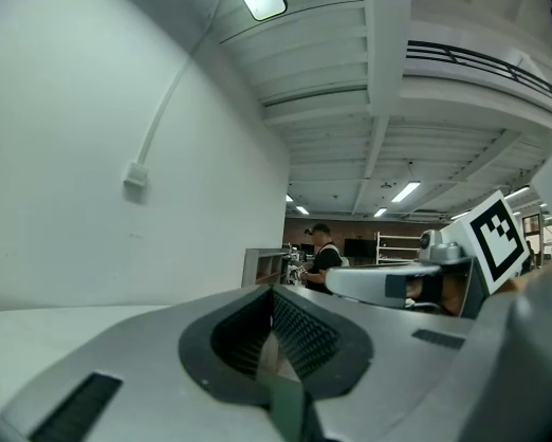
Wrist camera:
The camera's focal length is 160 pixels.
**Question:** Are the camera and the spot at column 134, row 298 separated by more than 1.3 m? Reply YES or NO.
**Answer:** NO

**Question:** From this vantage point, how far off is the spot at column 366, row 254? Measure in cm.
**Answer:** 491.7 cm

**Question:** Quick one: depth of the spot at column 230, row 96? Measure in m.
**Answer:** 1.004 m

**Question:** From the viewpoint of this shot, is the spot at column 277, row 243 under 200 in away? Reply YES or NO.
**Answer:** YES

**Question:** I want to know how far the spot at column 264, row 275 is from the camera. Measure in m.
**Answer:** 1.552 m

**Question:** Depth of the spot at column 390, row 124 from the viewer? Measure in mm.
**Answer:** 1505 mm

